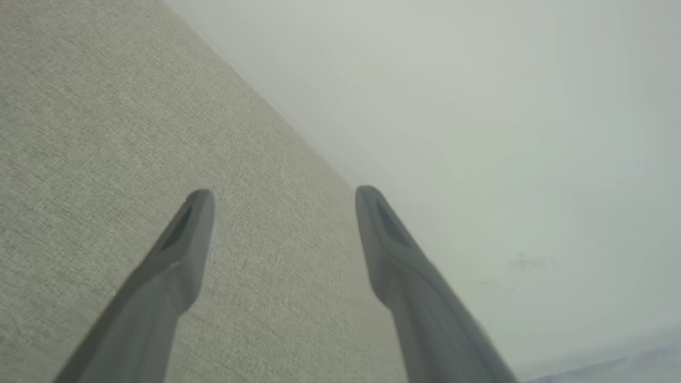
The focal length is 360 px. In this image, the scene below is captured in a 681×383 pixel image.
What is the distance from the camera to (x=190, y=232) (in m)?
0.084

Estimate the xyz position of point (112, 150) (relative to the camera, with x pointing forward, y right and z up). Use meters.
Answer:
(0.206, -0.142, 0.025)

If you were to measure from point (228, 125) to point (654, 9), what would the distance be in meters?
0.651

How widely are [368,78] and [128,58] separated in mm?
417

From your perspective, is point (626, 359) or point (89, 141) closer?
point (89, 141)

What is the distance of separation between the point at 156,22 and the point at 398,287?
358 millimetres

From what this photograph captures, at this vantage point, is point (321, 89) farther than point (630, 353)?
No

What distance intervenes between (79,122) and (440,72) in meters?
0.541

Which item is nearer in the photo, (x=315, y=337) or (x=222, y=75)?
(x=315, y=337)

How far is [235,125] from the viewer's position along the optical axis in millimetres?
336

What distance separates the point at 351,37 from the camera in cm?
56.3

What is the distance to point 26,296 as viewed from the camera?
0.141 m

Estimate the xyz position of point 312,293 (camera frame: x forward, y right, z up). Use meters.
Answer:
(0.301, -0.024, -0.085)

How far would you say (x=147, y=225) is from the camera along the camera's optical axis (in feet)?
0.669

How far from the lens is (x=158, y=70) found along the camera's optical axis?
0.282 meters

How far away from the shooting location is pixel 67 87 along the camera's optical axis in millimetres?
201

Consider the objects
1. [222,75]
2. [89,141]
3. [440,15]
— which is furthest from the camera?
[440,15]

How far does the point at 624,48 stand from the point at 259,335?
2.258 feet

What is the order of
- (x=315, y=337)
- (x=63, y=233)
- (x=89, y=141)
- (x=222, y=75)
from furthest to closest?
(x=222, y=75) > (x=315, y=337) > (x=89, y=141) > (x=63, y=233)

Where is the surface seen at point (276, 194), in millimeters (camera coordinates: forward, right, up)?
(328, -60, -2)

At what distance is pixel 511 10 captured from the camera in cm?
54.7

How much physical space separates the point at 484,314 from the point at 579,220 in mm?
347

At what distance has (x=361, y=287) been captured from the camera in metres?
0.372
